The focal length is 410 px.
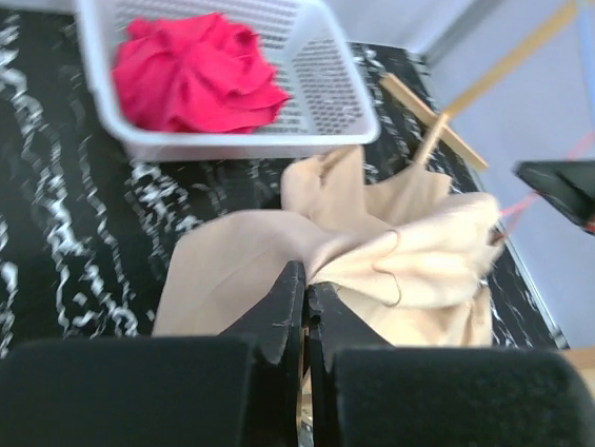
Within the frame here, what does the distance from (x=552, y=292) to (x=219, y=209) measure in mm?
657

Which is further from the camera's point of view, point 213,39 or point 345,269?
point 213,39

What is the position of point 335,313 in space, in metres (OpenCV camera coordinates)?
(0.009, 0.021, 0.098)

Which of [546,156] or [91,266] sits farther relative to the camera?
[546,156]

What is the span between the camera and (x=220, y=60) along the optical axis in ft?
1.637

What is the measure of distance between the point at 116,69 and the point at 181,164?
12.9cm

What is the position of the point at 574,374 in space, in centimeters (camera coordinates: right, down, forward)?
(2.3, 1.3, 3.3)

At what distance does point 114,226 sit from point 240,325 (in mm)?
413

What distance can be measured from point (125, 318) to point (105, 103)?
21.4 centimetres

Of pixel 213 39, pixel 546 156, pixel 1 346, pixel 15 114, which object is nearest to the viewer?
pixel 1 346

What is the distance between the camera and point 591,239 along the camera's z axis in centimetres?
72.9

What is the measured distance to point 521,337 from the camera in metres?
0.684

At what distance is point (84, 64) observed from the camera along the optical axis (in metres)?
0.521

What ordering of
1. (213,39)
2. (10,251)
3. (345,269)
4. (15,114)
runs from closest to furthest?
(345,269) < (10,251) < (15,114) < (213,39)

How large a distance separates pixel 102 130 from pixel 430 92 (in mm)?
653

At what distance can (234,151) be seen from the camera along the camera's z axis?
20.42 inches

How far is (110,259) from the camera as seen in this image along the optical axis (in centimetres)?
44.2

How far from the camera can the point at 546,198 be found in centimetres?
40.7

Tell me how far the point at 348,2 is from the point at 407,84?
0.699 feet

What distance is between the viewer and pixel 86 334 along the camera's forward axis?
405 mm

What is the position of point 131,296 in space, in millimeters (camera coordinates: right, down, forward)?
(-174, 77, 437)

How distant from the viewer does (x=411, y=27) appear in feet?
2.711
